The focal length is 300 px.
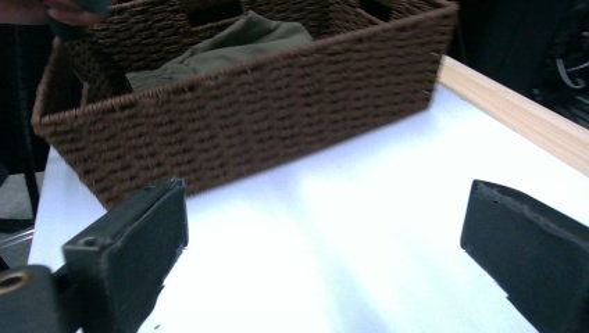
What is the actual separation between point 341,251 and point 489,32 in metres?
1.343

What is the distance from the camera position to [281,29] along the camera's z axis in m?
0.468

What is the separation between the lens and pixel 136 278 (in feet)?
0.210

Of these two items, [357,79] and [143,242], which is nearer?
[143,242]

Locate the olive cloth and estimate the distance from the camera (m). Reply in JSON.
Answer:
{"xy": [229, 43], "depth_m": 0.443}

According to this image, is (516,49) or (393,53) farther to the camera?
(516,49)

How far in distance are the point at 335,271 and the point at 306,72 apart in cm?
17.2

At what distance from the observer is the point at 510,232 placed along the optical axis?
0.234ft

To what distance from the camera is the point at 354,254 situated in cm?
25.2

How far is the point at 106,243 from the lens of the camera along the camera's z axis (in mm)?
55

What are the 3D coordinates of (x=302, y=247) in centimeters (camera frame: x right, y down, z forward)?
(0.7, 7.1, 26.2)

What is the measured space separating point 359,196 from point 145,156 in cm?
19.9

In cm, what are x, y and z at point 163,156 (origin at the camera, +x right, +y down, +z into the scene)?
(-11.7, -0.9, 27.0)

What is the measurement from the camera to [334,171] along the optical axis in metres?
0.319

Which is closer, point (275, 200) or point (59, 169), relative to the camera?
point (275, 200)

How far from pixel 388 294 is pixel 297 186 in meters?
0.131

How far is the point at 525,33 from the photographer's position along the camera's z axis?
1.083m

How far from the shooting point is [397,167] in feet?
1.027
